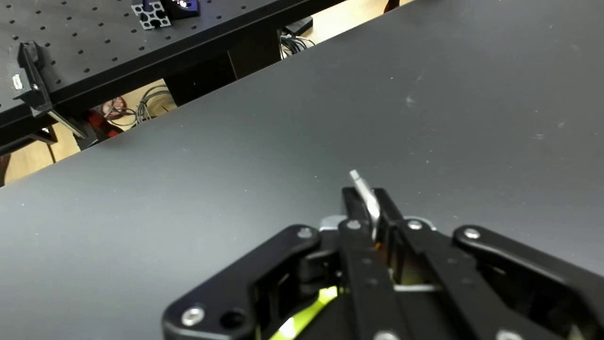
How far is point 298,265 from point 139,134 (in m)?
0.313

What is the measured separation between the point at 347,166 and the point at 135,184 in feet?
0.681

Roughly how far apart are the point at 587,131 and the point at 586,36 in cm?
13.2

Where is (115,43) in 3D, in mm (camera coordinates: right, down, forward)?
(-206, -141, 380)

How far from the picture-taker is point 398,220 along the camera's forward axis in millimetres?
135

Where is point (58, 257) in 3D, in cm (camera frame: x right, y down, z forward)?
(-22.2, 7.7, 31.3)

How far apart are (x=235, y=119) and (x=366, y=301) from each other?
1.022 ft

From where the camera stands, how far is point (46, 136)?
446 millimetres

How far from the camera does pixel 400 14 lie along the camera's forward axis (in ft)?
1.383

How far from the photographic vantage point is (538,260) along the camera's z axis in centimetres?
10.6

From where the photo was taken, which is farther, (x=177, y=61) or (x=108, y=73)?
(x=177, y=61)

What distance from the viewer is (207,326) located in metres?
0.081

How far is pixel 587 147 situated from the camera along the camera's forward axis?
1.100 feet

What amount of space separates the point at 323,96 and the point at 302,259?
11.24 inches

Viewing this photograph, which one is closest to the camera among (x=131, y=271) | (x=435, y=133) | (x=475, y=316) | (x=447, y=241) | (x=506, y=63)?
(x=475, y=316)

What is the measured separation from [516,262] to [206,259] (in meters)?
0.255

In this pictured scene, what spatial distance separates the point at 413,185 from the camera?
1.070 ft

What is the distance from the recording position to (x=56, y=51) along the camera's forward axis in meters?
0.378

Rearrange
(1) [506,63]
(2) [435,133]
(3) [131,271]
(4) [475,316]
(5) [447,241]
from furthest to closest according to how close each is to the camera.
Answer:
1. (1) [506,63]
2. (2) [435,133]
3. (3) [131,271]
4. (5) [447,241]
5. (4) [475,316]

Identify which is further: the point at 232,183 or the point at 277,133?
the point at 277,133

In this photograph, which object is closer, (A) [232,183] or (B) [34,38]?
(A) [232,183]

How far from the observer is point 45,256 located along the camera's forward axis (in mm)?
314

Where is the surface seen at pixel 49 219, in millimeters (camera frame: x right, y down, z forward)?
(-241, 46, 328)
